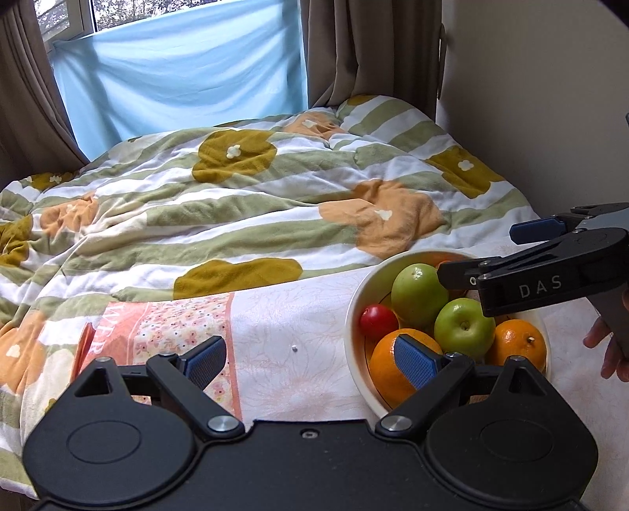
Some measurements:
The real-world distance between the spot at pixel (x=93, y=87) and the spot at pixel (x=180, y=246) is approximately 1091 mm.
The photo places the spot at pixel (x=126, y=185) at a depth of 759 mm.
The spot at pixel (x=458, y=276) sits 167 mm from the camera.
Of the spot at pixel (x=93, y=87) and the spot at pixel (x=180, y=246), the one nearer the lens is the spot at pixel (x=180, y=246).
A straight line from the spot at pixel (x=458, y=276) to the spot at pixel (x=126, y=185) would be 935 mm long.
